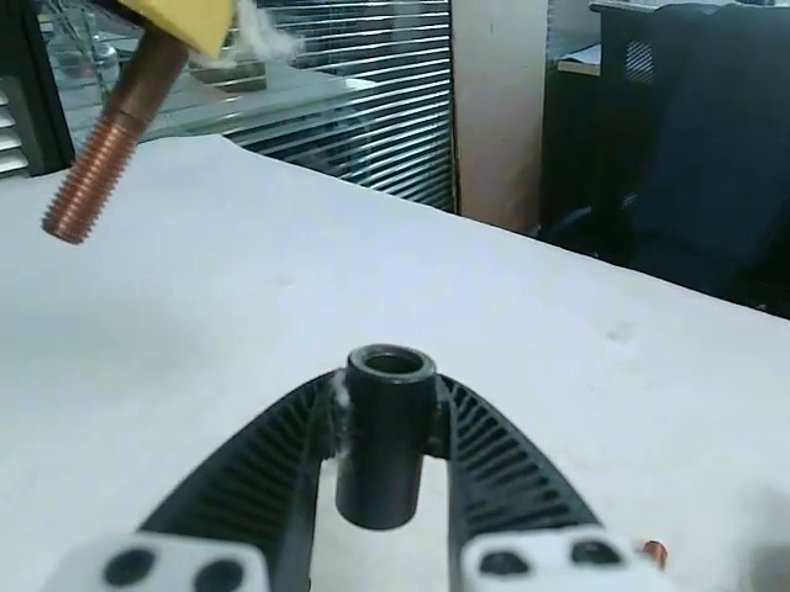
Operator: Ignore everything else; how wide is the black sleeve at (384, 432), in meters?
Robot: Approx. 0.020 meters.
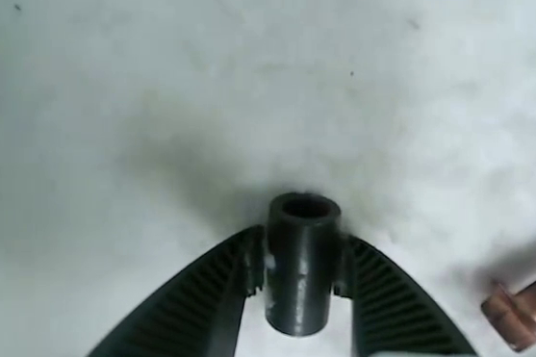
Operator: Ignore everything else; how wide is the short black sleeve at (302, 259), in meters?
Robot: Approx. 0.019 meters.
